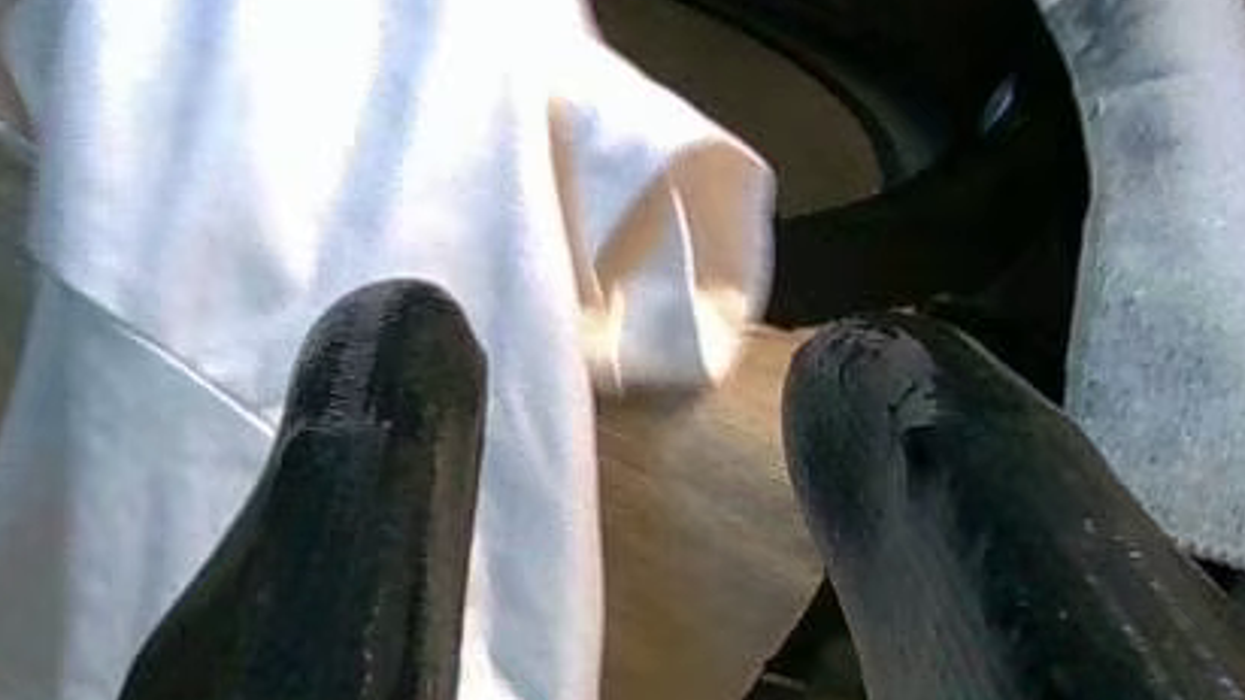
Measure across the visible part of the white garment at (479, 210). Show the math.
Real size ≈ 14.3 cm
Opposite edges: (38, 254), (768, 182)
Size in the image = √((768 − 38)² + (254 − 182)²) = 734 px
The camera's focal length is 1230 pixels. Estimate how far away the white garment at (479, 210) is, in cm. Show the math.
Distance from the camera = focal length × real size ÷ size in the image = 1230 × 14.3 ÷ 734 = 24.0 cm
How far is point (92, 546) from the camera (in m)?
0.225
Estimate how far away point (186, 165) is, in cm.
22.1
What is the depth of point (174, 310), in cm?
22.1
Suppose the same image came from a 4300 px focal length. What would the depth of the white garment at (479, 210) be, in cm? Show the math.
Distance from the camera = focal length × real size ÷ size in the image = 4300 × 14.3 ÷ 734 = 83.8 cm
